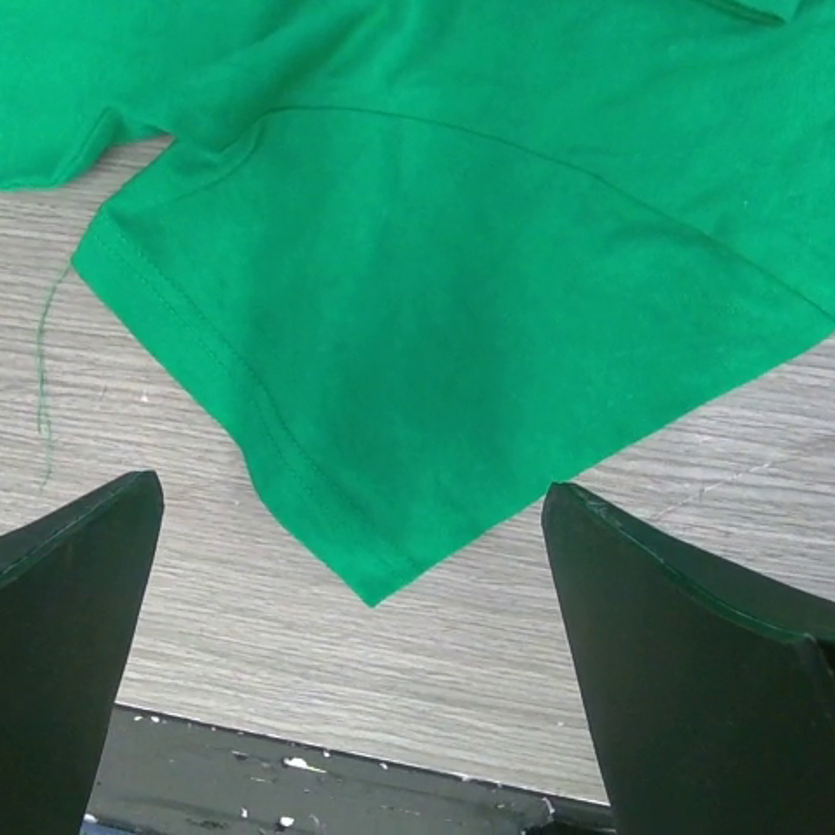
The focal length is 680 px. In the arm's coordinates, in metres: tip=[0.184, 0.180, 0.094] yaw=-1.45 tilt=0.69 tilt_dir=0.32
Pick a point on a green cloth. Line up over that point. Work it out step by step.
Green cloth: pixel (446, 247)
Where the gripper would land: (391, 424)
Offset right in the picture ≈ 0.016 m
Offset up in the picture ≈ 0.056 m
Picture right, in the arm's axes = (cos(yaw), sin(yaw)) = (cos(-1.45), sin(-1.45)) = (0.121, -0.993)
Picture up, in the arm's axes = (-sin(yaw), cos(yaw)) = (0.993, 0.121)
Move = offset right × picture right + offset up × picture up = 0.016 × (0.121, -0.993) + 0.056 × (0.993, 0.121) = (0.058, -0.009) m
New position = tip + move = (0.184, 0.180) + (0.058, -0.009) = (0.242, 0.171) m
Length of the move = √(0.058² + (-0.009)²) = 0.059 m
Lined up already (within 0.02 m)? 0.059 ≥ 0.02, so no
